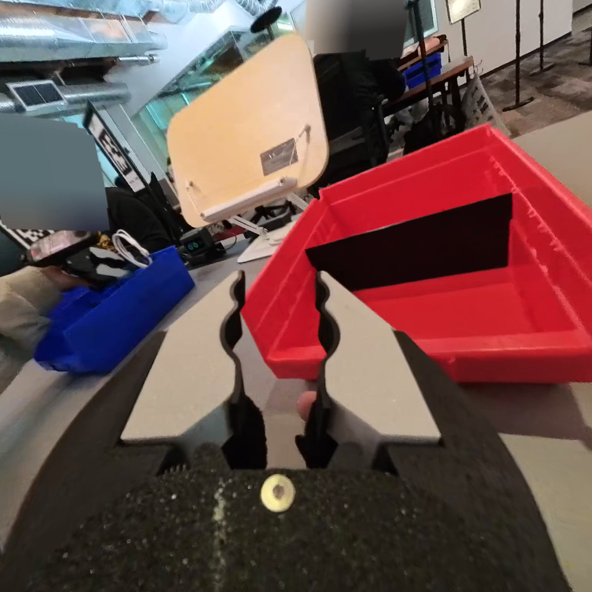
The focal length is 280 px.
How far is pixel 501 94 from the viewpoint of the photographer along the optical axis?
3.629 m

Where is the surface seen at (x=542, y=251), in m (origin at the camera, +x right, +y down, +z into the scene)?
(0.163, -0.029, 0.194)

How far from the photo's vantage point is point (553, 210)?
0.174 metres

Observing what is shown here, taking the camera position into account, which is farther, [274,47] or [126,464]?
[274,47]

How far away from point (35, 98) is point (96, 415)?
6081mm

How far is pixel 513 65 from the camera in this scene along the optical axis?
15.265 feet

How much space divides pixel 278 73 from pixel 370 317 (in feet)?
1.714

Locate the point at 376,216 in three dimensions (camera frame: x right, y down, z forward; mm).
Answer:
(117, -116, 419)

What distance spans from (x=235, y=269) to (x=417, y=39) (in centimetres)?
175.2

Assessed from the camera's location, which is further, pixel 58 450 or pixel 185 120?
pixel 185 120

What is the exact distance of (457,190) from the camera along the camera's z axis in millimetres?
368

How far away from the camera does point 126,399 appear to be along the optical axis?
2.68 inches

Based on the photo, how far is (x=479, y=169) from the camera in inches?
13.71

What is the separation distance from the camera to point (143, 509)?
4.5 cm

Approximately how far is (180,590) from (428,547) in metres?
0.038

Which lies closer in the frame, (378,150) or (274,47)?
(274,47)

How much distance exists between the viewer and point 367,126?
64.05 inches

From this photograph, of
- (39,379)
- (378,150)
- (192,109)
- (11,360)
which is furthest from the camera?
(378,150)

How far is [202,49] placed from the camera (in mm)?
4563

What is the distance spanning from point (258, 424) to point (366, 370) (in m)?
0.199

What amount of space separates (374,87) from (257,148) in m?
1.556

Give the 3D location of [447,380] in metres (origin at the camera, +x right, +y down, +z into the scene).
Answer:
(0.041, 0.023, 0.077)

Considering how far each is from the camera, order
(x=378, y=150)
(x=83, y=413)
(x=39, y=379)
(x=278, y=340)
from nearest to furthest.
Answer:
(x=83, y=413) → (x=278, y=340) → (x=39, y=379) → (x=378, y=150)
